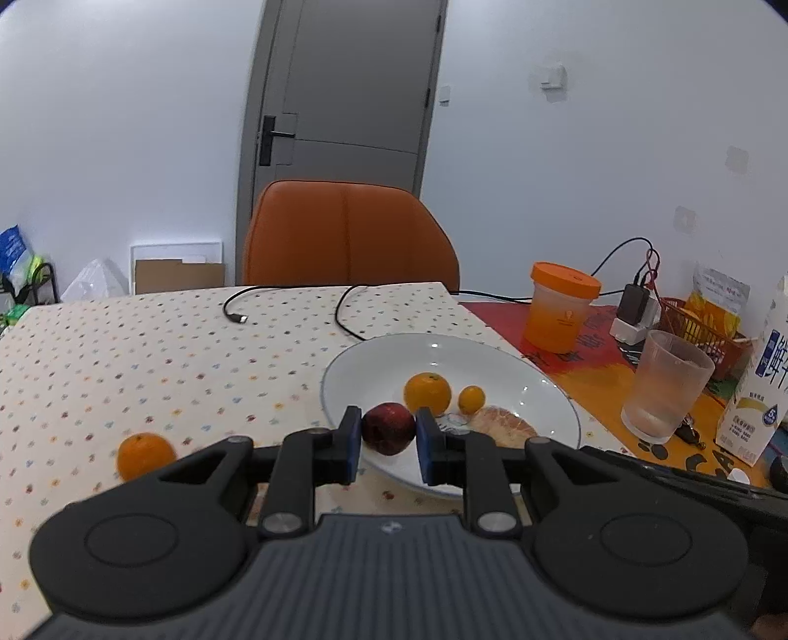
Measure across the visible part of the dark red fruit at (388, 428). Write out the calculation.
Real span: about 2.1 cm
Edge pixels: (388, 402), (388, 456)
Apparent span = 456 - 402 = 54 px
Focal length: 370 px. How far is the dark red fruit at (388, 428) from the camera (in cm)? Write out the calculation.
Distance from the camera = focal length * real span / apparent span = 370 * 2.1 / 54 = 14.4 cm
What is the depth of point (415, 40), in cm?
140.3
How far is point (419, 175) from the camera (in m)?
1.743
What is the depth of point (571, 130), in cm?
87.1
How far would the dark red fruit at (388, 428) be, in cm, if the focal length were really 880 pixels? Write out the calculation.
Distance from the camera = focal length * real span / apparent span = 880 * 2.1 / 54 = 34.2 cm
